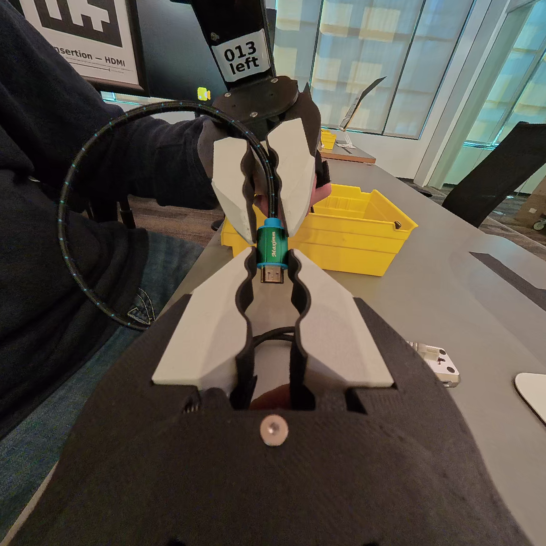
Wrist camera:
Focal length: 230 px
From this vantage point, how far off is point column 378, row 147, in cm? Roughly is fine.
approx. 452 cm
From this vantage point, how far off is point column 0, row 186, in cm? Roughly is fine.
approx. 20 cm
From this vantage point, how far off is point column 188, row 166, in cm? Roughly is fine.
approx. 31 cm
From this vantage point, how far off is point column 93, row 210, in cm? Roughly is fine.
approx. 48 cm
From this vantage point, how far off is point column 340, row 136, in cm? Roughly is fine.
approx. 402 cm
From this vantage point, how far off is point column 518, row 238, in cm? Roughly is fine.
approx. 265 cm
